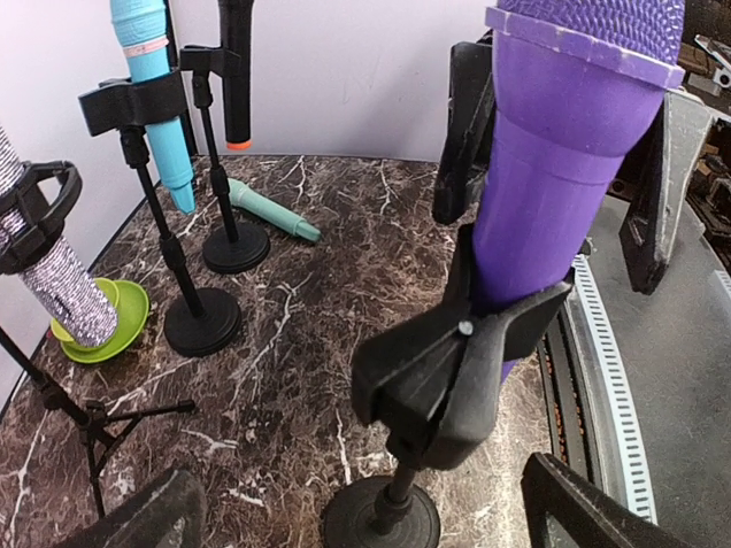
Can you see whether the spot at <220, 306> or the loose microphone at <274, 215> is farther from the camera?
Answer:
The loose microphone at <274, 215>
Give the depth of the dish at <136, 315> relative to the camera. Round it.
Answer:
Around 49 centimeters
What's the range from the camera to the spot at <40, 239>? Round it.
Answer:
Around 14 centimeters
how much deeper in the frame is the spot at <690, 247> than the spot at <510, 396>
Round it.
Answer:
Around 20 centimeters
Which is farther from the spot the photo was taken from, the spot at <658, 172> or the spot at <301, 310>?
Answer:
The spot at <301, 310>
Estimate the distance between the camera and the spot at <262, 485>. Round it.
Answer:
Around 35 centimeters
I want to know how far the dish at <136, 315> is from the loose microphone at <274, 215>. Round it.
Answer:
Around 27 centimeters
